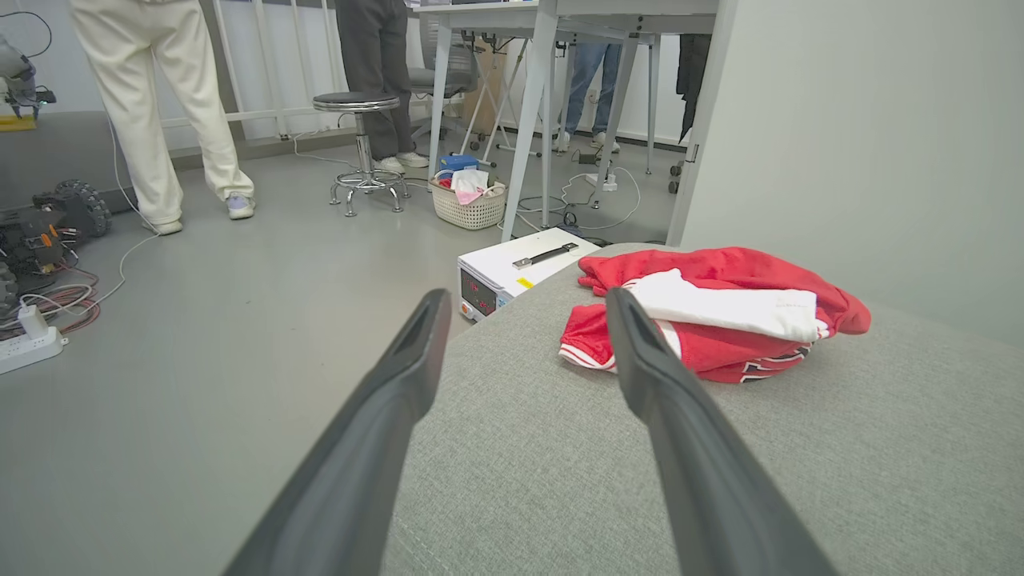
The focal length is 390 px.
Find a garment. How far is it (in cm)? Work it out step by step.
Pixel: (386, 66)
Edges: (347, 80), (409, 77)
Apparent size = √((409 - 347)² + (80 - 77)²) = 62 px
Real size ≈ 32.3 cm
Distance = focal length · real size / apparent size = 390 · 32.3 / 62 = 203.2 cm
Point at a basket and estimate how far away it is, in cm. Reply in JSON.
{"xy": [482, 213], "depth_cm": 149.4}
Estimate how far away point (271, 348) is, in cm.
94.0
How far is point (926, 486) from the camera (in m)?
0.23
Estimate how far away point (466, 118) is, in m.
2.84
